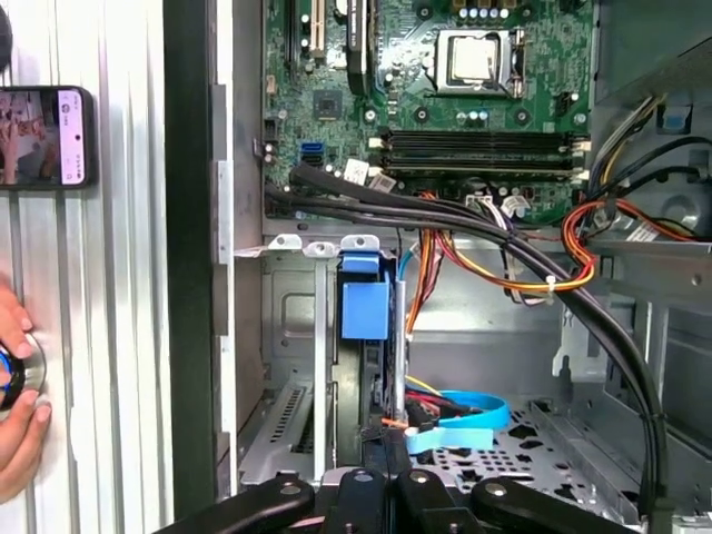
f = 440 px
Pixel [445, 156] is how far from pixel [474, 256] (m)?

0.085 m

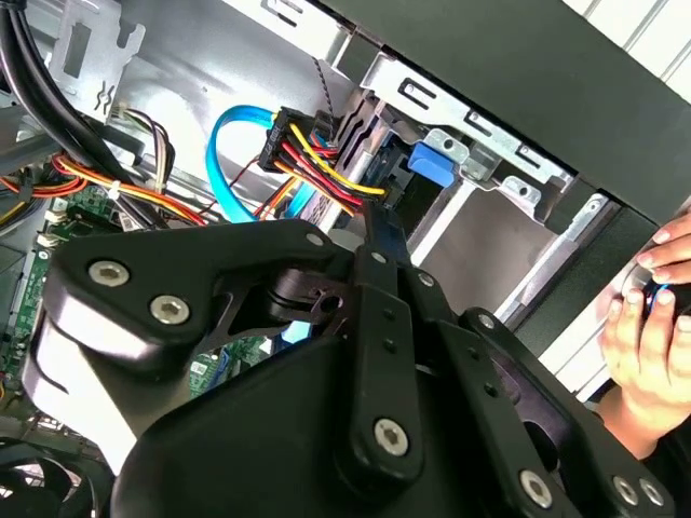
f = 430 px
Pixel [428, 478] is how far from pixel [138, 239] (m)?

0.068 m

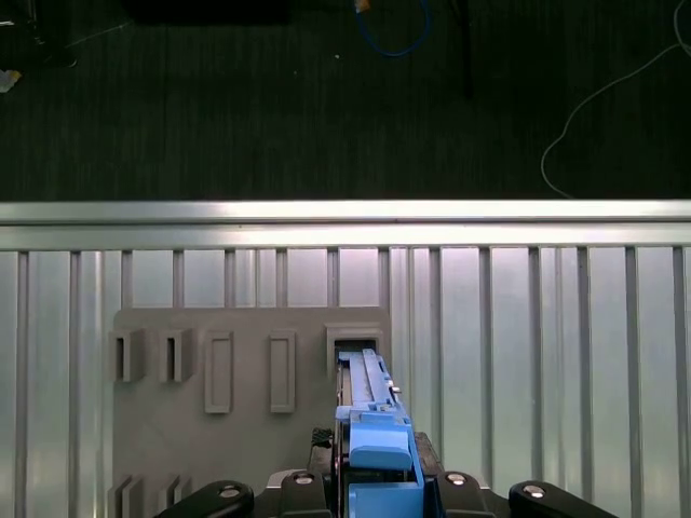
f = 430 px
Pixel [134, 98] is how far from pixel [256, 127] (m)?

0.336 m

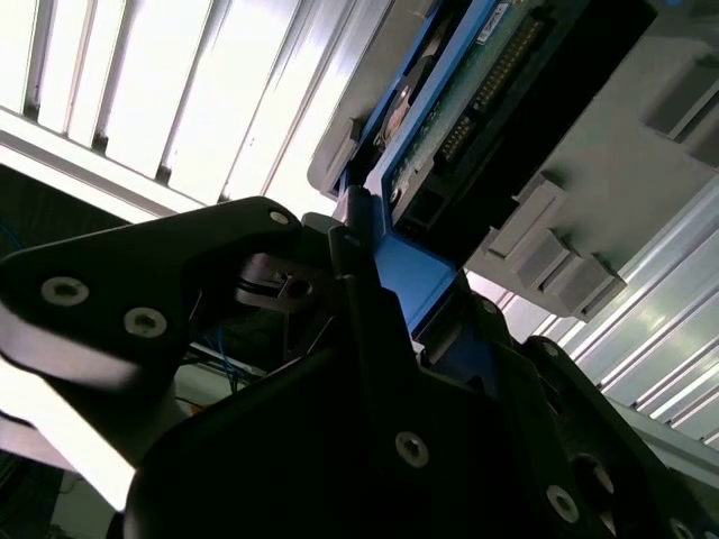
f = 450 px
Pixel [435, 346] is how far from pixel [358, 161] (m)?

0.132 m

